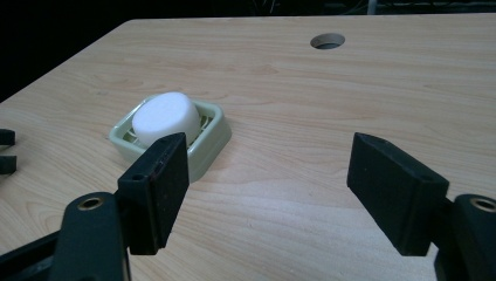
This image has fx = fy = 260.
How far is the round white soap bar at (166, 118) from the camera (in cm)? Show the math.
Actual size ≈ 6.6 cm
Opposite edges: (132, 120), (197, 117)
Size in the image = √((197 − 132)² + (120 − 117)²) = 65 px
Distance = focal length × actual size / size in the image = 260 × 6.6 / 65 = 26.4 cm
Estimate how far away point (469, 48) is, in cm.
29.8
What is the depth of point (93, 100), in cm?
41.5
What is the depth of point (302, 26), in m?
0.428
